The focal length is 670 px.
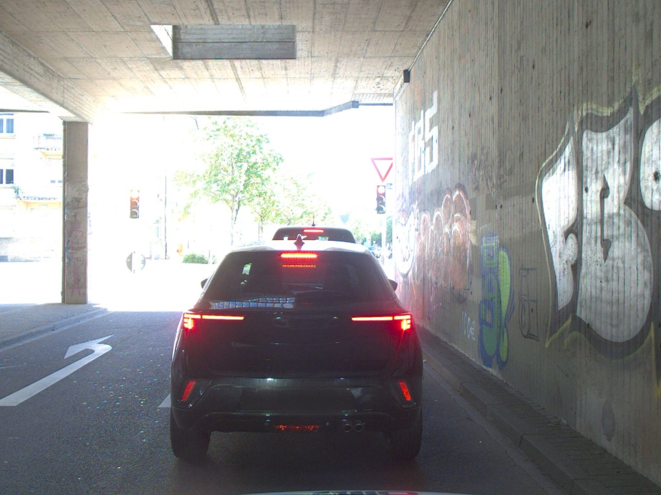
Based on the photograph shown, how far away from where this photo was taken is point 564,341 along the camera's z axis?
224 inches

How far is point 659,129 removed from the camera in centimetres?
419

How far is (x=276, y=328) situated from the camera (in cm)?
428

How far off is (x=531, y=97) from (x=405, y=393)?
346cm

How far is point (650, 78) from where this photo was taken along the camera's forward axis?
4.28m

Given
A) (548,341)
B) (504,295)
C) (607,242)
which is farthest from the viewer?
(504,295)

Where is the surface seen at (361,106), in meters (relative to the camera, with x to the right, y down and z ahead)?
(0.78, -3.40, 16.77)

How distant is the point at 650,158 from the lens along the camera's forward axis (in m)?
4.31

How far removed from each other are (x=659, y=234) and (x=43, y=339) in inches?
361

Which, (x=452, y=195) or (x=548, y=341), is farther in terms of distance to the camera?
(x=452, y=195)

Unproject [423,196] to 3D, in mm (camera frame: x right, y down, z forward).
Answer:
(1701, -896, 12229)

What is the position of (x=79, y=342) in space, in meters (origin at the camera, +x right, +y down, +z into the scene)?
(-3.86, 1.39, 10.26)

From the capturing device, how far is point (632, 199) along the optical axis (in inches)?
179

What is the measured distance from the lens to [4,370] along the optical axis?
7893 mm

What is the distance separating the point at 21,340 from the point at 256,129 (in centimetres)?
4928

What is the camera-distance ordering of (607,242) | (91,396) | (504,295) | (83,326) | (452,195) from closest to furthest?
1. (607,242)
2. (91,396)
3. (504,295)
4. (452,195)
5. (83,326)

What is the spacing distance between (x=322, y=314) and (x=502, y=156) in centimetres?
397

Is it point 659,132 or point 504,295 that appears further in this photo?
point 504,295

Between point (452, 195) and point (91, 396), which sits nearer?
point (91, 396)

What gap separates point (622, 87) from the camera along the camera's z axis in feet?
15.4

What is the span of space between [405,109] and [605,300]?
999cm

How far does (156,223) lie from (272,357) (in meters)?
56.0

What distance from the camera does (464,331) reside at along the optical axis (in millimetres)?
9201
